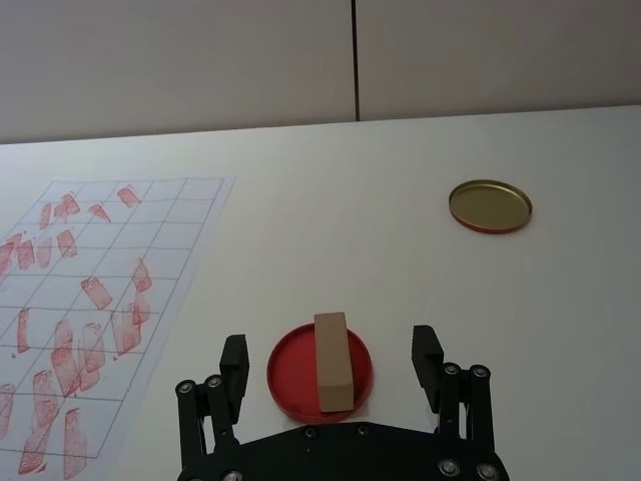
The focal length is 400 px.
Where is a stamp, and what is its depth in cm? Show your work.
Position in the image: (335, 361)
Edges: (330, 312), (337, 411)
Apparent size = sqrt((337 - 330)^2 + (411 - 312)^2) = 99 px
Actual size: about 5.4 cm
Distance from the camera = focal length * actual size / apparent size = 400 * 5.4 / 99 = 21.8 cm
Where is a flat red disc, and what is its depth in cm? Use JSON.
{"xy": [287, 373], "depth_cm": 24.3}
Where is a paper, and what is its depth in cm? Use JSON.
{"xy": [169, 241], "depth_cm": 34.5}
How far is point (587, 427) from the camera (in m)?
0.215
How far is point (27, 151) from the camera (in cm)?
47.1
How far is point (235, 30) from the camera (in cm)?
39.3
